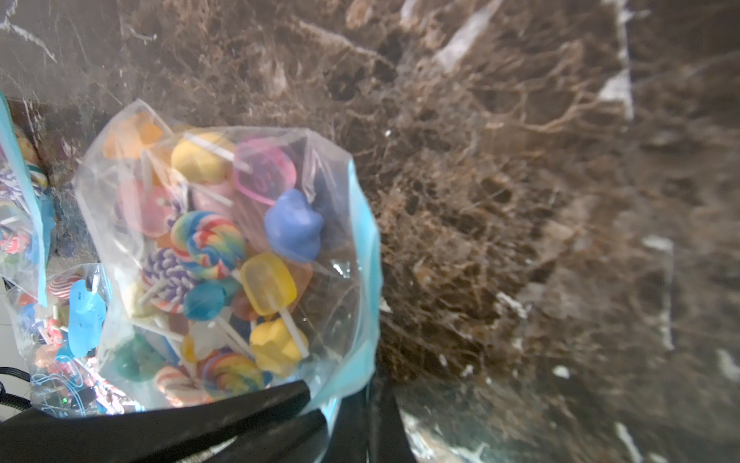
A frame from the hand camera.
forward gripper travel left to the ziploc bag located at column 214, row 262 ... 0.9 inches
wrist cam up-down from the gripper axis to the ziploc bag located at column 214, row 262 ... up by 1.2 inches
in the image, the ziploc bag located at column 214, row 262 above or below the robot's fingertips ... above
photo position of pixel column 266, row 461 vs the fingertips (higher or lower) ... lower
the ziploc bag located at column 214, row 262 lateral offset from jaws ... left by 2.4 inches
